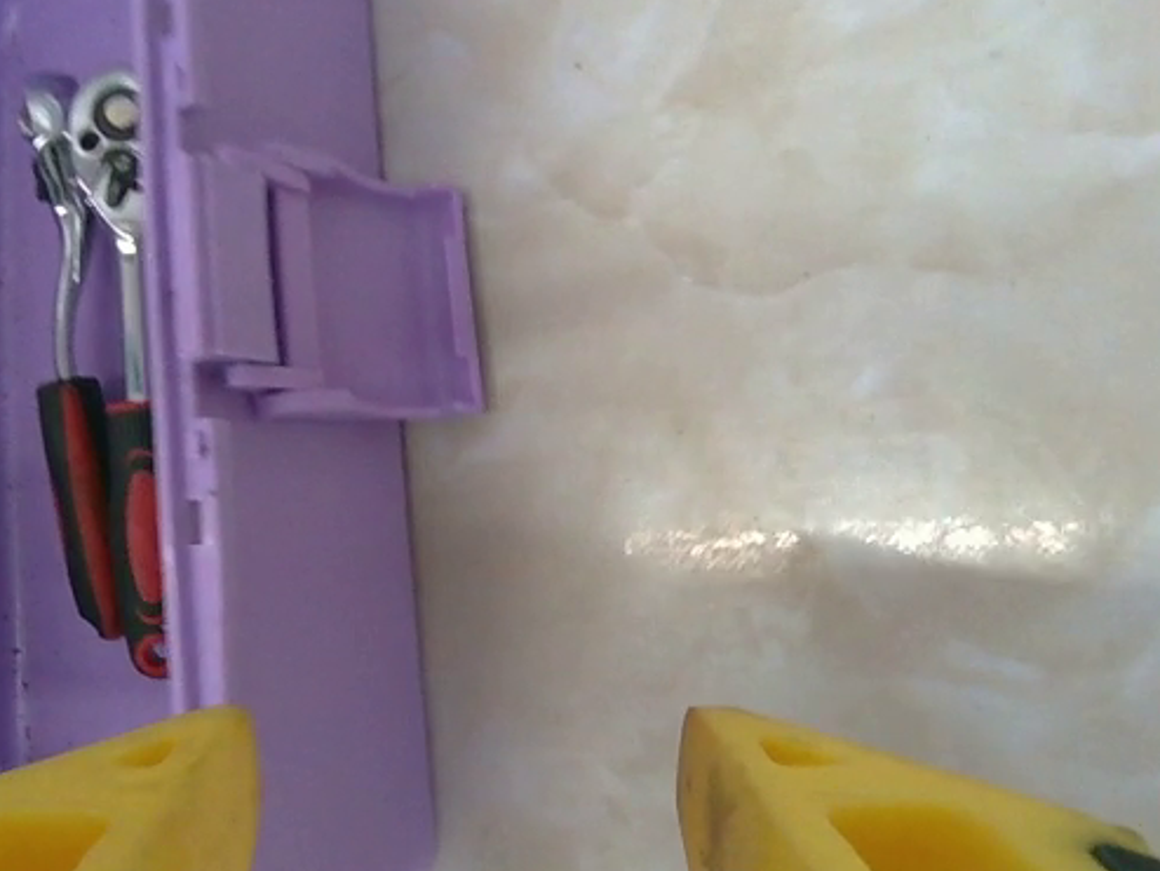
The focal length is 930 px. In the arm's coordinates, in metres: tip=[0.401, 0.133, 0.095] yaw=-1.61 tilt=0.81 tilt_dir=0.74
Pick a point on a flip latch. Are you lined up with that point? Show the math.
Flip latch: pixel (358, 289)
Where the gripper would land if lowered straight down: (747, 641)
Error right in the picture ≈ -0.060 m
Error up in the picture ≈ 0.064 m
Picture right, in the arm's axes = (cos(yaw), sin(yaw)) = (cos(-1.61), sin(-1.61)) = (-0.039, -0.999)
Picture up, in the arm's axes = (-sin(yaw), cos(yaw)) = (0.999, -0.039)
Move = error right · picture right + error up · picture up = -0.060 · (-0.039, -0.999) + 0.064 · (0.999, -0.039) = (0.066, 0.057) m
Goal = tip + move = (0.401, 0.133) + (0.066, 0.057) = (0.467, 0.190) m
Distance to move = √(0.066² + 0.057²) = 0.087 m
Lined up (within 0.02 m)? 0.087 ≥ 0.02, so no
